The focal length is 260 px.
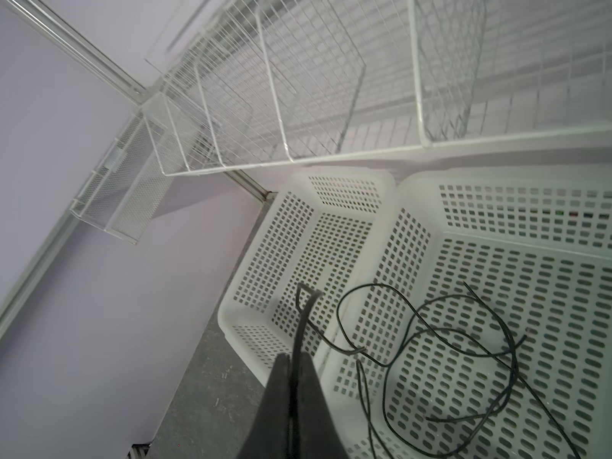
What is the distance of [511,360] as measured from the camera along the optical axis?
31.2cm

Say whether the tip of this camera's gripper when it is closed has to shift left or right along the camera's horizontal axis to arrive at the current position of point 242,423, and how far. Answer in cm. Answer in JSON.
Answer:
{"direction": "left", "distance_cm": 11.6}

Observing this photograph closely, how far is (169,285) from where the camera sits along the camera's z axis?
67.3cm

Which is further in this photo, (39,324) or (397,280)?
(39,324)

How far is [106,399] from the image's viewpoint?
0.599 meters

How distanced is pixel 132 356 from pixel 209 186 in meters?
0.452

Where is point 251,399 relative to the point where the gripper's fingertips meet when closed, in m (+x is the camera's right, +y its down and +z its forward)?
(-0.101, 0.263, 0.413)

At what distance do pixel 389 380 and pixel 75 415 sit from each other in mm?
689

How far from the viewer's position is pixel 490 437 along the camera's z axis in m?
0.295

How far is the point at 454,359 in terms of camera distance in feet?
1.123

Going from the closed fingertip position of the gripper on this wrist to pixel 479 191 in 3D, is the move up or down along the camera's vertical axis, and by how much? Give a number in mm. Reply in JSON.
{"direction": "up", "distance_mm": 92}

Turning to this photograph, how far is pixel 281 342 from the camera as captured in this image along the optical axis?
0.498 metres

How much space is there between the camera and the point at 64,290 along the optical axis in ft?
1.715

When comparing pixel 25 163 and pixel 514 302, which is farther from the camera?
pixel 25 163

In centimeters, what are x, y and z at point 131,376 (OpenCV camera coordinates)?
(-43.8, 34.5, 63.1)

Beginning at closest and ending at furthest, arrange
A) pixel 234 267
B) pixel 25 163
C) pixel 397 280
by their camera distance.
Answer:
1. pixel 397 280
2. pixel 25 163
3. pixel 234 267

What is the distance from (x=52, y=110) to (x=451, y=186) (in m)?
0.732

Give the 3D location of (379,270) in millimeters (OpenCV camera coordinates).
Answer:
(100, 51, 362)

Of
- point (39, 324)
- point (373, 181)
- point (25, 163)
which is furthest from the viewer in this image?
point (39, 324)

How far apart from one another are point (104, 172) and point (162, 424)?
1.920ft

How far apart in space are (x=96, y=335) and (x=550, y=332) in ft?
2.642

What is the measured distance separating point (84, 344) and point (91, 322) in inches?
1.81

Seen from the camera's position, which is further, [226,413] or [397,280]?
[226,413]

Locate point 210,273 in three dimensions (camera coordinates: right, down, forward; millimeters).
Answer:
(-283, 120, 752)

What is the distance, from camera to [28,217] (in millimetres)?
473

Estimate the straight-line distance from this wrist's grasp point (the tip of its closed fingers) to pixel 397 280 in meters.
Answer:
0.316

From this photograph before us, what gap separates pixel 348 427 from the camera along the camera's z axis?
1.056ft
